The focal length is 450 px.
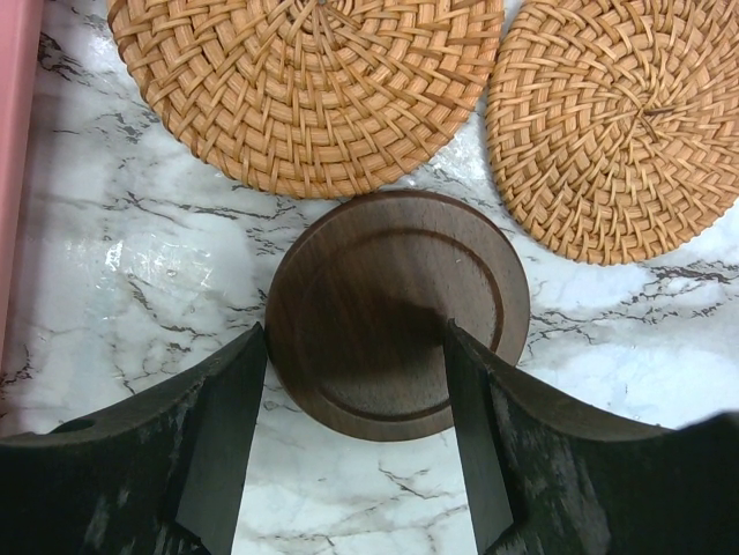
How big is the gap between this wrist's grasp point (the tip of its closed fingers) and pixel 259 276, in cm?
3.7

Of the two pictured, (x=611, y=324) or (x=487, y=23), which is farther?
(x=611, y=324)

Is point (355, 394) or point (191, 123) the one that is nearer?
point (191, 123)

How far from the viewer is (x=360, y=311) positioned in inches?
5.76

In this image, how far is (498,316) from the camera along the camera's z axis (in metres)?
0.153

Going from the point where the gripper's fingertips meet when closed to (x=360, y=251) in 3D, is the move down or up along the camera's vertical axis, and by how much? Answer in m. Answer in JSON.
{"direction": "up", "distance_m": 0.028}

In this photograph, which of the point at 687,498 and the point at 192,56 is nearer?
the point at 687,498

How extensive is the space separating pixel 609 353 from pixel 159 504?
160mm

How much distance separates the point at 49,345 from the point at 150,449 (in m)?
0.098

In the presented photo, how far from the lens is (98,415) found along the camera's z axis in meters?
0.083

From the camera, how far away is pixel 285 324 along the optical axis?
0.145 meters

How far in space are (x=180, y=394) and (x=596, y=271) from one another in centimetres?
14.1

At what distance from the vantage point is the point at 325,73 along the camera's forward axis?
12.6 cm

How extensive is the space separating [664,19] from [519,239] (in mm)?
78

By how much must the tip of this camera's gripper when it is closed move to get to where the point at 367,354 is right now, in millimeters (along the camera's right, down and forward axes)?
(4, 5, 2)

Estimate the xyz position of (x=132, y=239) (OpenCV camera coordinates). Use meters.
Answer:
(-0.074, -0.012, 0.138)

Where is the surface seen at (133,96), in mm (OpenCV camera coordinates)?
(-68, -52, 127)

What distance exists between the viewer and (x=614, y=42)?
0.442ft

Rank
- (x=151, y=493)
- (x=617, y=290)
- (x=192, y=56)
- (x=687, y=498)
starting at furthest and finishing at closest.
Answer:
1. (x=617, y=290)
2. (x=192, y=56)
3. (x=151, y=493)
4. (x=687, y=498)

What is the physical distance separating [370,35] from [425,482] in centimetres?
16.0

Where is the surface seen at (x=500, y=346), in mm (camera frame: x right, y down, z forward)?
(44, 23, 157)

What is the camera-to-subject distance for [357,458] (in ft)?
0.566

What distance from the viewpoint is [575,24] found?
132mm

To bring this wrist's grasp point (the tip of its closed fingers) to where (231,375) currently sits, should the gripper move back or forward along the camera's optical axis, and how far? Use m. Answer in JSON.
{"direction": "back", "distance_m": 0.035}

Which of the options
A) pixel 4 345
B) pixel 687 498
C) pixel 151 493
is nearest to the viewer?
pixel 687 498

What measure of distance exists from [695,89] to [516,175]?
0.208 ft

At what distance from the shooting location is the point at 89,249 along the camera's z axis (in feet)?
0.451
